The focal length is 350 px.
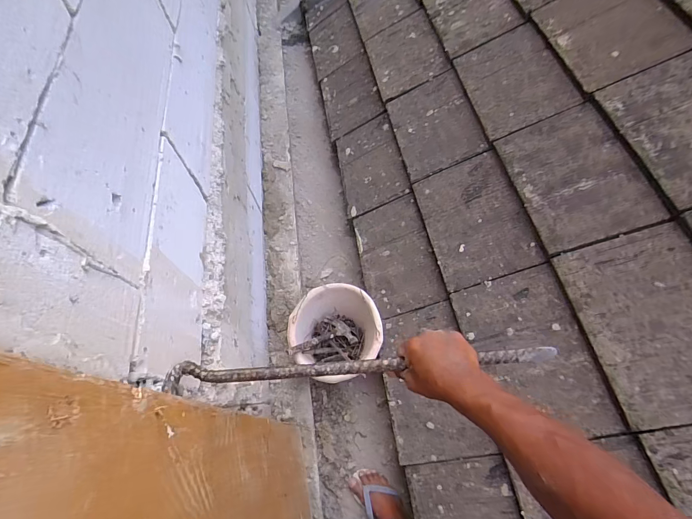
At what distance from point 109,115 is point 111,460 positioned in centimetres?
42.2

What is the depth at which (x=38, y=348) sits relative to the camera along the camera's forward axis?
296 millimetres

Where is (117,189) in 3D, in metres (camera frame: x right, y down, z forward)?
(-0.301, -0.093, 0.461)

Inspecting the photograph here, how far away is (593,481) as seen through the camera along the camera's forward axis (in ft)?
0.965

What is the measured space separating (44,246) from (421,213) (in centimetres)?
94.8

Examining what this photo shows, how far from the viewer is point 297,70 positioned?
6.323ft

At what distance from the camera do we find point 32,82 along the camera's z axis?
0.347 metres

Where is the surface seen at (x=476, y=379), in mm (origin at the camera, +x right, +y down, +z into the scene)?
(153, 140, 408)

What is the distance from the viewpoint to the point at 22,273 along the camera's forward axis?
30.2 cm

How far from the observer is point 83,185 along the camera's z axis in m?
0.397

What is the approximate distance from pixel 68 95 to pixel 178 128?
30.3cm

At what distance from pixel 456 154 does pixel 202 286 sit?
0.853 metres

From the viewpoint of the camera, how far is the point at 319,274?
135.7 centimetres

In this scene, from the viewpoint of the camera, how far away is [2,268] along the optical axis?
0.285 m

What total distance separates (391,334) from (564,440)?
734mm

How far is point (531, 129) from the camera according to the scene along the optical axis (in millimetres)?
999

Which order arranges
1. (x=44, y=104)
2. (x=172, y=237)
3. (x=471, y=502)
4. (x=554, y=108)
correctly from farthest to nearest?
1. (x=554, y=108)
2. (x=471, y=502)
3. (x=172, y=237)
4. (x=44, y=104)

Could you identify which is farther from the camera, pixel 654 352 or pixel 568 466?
pixel 654 352

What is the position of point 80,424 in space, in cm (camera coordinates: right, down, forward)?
(-22.4, 13.9, 29.5)

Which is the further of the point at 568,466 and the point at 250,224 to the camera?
the point at 250,224

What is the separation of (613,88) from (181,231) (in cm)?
111.7

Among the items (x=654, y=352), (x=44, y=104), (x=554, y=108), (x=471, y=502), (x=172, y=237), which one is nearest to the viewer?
(x=44, y=104)

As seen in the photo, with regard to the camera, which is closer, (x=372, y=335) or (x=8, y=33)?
(x=8, y=33)
